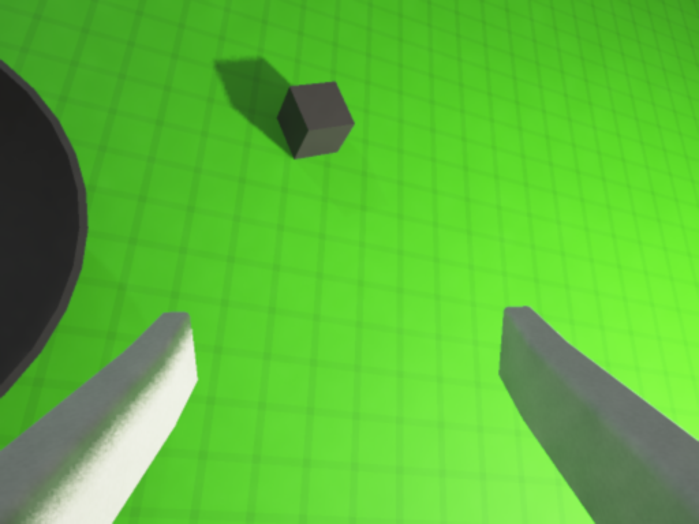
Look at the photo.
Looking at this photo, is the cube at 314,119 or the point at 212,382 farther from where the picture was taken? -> The cube at 314,119.
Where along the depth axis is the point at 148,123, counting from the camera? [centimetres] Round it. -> 29 centimetres.
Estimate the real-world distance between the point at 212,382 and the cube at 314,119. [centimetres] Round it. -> 14 centimetres.
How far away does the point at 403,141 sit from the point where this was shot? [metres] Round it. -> 0.34 metres.
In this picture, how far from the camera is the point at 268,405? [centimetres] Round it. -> 25 centimetres.
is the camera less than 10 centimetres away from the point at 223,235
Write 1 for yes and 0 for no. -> 0
